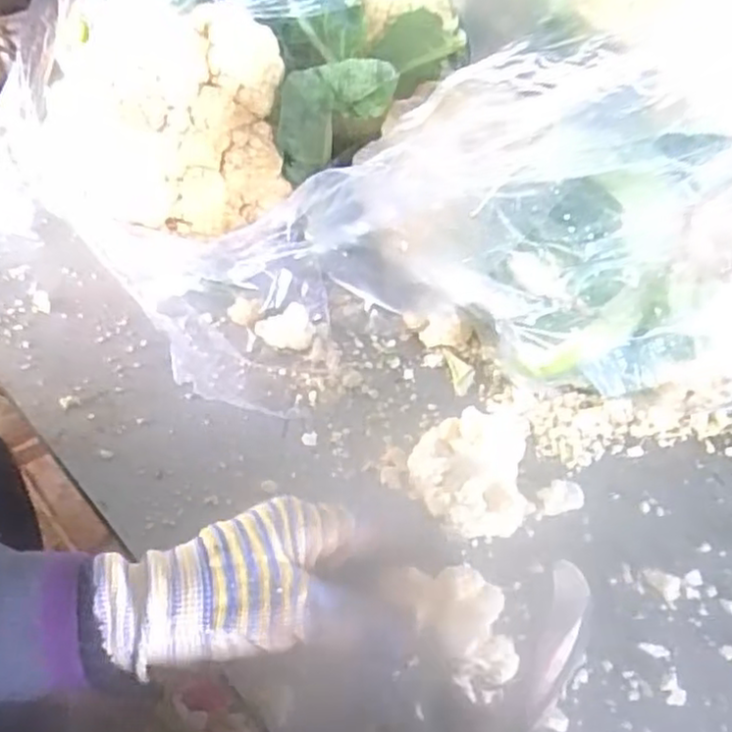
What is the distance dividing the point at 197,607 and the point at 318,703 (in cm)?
8.3

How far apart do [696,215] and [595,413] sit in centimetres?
12.2

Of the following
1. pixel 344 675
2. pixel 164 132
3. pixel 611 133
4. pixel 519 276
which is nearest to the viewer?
pixel 344 675

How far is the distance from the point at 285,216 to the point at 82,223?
0.475 ft

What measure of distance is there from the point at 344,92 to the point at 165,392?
21.5 centimetres

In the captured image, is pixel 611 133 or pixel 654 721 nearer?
pixel 654 721

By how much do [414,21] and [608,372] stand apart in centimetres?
29.1

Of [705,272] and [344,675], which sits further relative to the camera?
[705,272]

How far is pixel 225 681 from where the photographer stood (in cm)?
31.7

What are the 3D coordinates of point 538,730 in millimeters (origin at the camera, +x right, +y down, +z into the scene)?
(60, 128, 239)

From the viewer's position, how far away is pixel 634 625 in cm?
34.2

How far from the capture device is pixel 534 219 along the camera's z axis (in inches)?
14.70

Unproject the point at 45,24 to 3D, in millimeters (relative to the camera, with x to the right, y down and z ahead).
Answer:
(-223, -233, 504)

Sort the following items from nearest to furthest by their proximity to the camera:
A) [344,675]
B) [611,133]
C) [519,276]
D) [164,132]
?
1. [344,675]
2. [611,133]
3. [519,276]
4. [164,132]

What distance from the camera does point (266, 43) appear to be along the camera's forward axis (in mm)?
469

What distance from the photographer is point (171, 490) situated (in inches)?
15.52

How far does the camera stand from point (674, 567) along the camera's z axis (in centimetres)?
36.1

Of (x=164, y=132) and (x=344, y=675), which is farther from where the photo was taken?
(x=164, y=132)

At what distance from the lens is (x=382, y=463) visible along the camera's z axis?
1.326 feet

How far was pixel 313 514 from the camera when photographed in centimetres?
29.5

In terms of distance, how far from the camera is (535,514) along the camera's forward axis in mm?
383

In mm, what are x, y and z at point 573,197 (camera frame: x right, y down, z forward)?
(100, -80, 367)

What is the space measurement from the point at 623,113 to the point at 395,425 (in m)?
0.196
